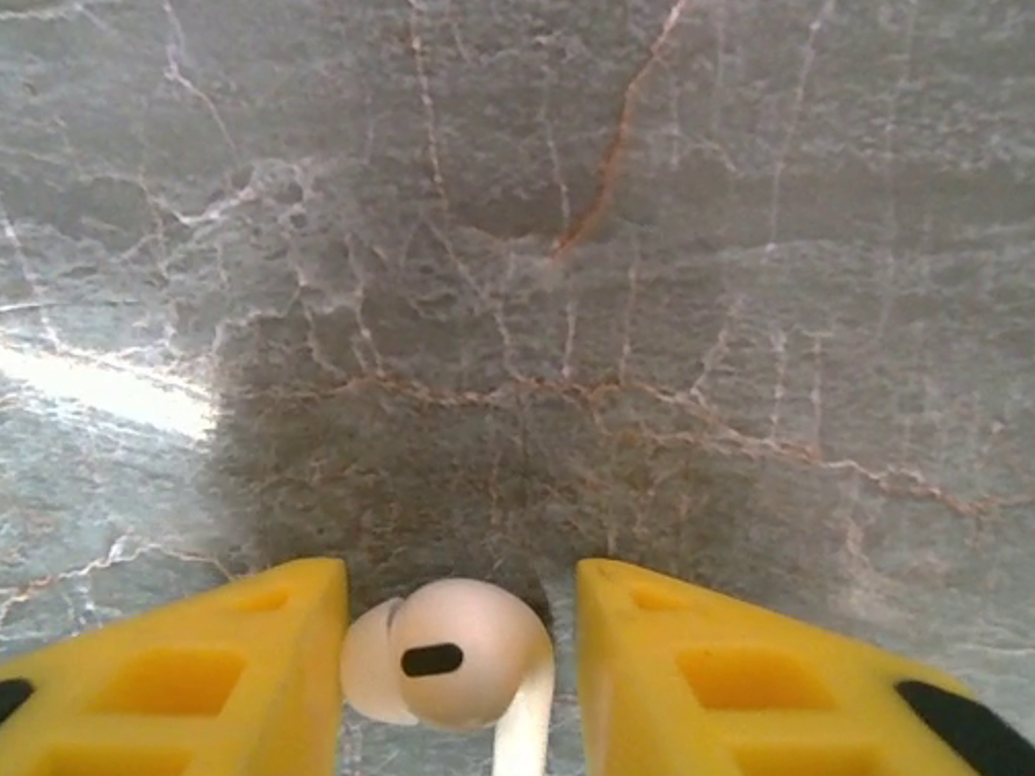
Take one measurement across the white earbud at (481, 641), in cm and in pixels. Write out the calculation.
Actual size ≈ 1.5 cm
Edges: (434, 725), (509, 594)
Size in the image = √((509 − 434)² + (725 − 594)²) = 151 px
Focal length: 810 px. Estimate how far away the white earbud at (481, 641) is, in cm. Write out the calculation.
Distance from the camera = focal length × actual size ÷ size in the image = 810 × 1.5 ÷ 151 = 8.0 cm
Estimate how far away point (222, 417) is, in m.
0.09
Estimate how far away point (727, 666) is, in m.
0.07
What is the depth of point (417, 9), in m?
0.07
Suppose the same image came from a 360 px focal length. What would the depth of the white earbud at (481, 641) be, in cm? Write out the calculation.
Distance from the camera = focal length × actual size ÷ size in the image = 360 × 1.5 ÷ 151 = 3.6 cm
